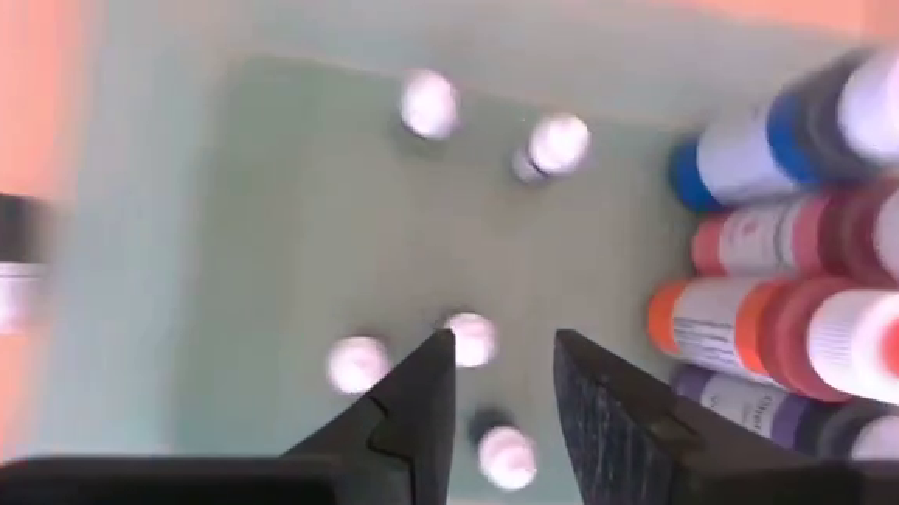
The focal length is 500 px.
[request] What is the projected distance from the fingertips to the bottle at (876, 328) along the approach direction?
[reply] 1.1 centimeters.
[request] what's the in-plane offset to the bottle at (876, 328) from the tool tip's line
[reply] Right 9.1 centimeters, up 0.2 centimeters.
